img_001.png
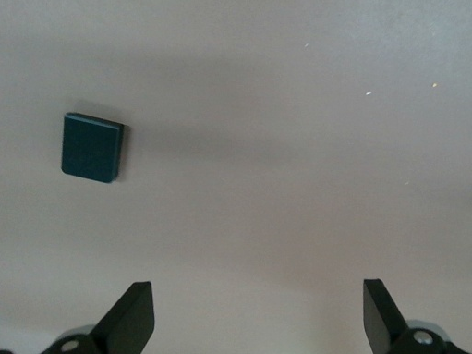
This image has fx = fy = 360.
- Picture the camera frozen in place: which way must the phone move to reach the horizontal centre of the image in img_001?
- right
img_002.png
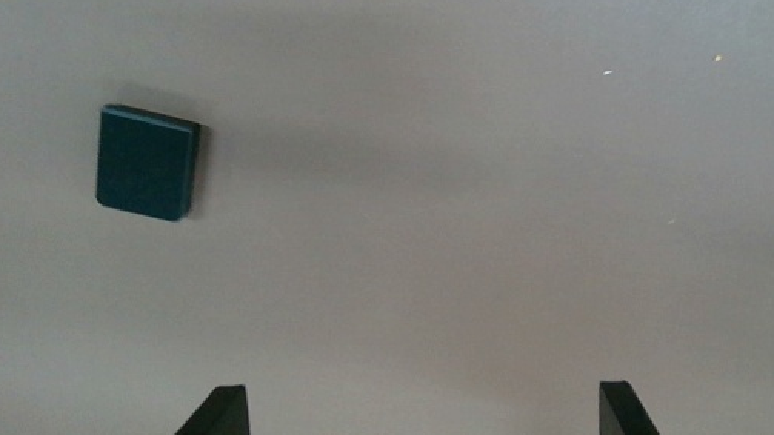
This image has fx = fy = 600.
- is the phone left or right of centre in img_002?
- left
